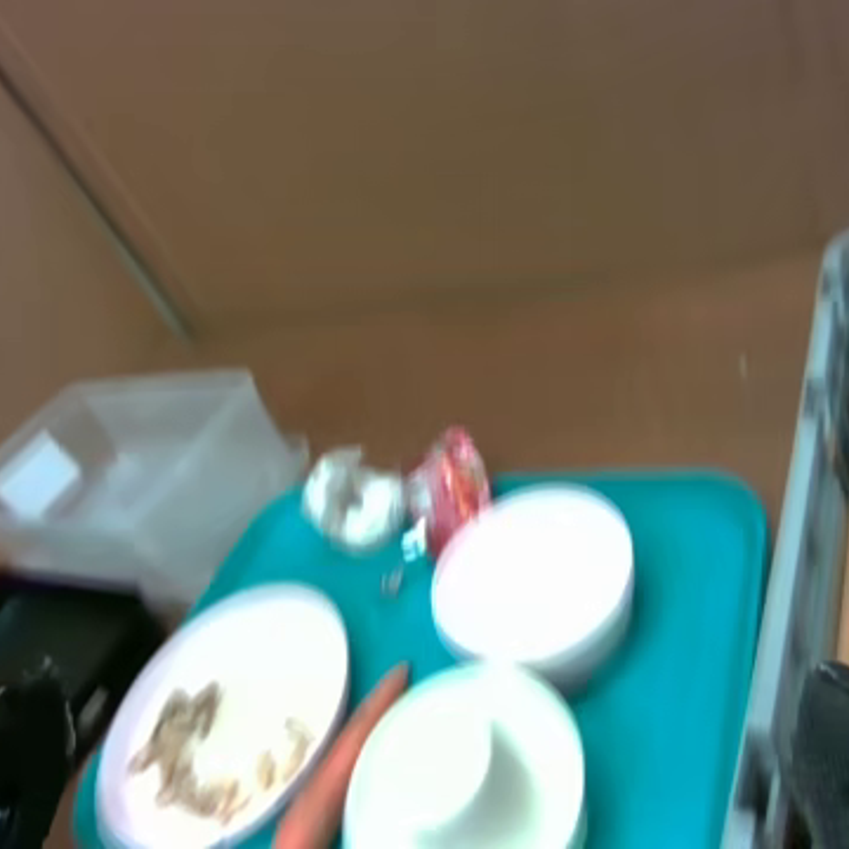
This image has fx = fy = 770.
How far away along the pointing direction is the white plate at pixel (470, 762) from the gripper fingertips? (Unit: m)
0.160
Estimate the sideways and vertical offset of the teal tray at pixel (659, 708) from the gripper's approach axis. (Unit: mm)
right: 117 / down: 226
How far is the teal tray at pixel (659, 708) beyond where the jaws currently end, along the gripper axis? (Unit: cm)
22.5
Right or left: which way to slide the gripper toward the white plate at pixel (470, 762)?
right
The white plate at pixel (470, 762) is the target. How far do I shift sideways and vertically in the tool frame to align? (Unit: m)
right: 0.016 / down: 0.192
